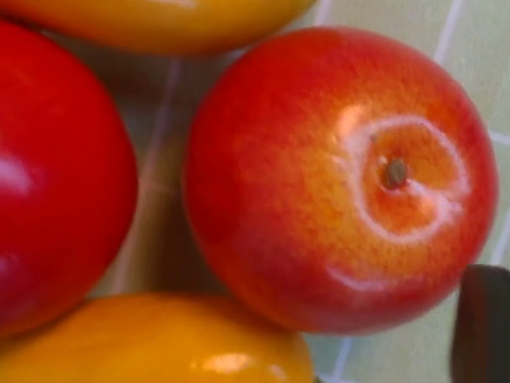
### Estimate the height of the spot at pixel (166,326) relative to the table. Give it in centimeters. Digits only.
4.5

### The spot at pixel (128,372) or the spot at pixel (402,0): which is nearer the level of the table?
spot at pixel (402,0)

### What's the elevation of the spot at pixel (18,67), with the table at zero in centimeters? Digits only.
5.6

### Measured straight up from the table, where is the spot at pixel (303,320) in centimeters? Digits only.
6.1

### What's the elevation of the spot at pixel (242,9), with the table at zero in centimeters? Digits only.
4.4

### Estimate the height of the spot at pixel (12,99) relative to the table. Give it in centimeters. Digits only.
6.2

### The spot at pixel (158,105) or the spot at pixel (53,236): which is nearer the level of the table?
spot at pixel (158,105)

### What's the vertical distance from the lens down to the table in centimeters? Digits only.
22.6

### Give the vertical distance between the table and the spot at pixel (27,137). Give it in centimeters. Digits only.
6.4

